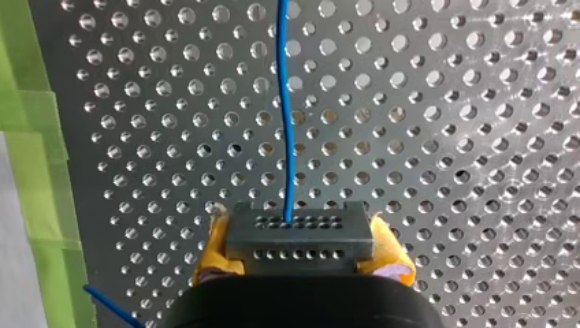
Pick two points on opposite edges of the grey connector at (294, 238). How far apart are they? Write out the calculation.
Real size ≈ 4.3 cm
Edges: (226, 238), (371, 238)
Size in pixels = 371 − 226 = 145 px
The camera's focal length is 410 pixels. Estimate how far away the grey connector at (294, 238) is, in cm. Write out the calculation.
Depth = focal length × real size / size in pixels = 410 × 4.3 / 145 = 12.2 cm
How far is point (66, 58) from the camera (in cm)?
25.1
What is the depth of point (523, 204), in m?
0.261
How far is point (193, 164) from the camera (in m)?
0.271
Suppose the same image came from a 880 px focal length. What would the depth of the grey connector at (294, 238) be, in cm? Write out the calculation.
Depth = focal length × real size / size in pixels = 880 × 4.3 / 145 = 26.1 cm
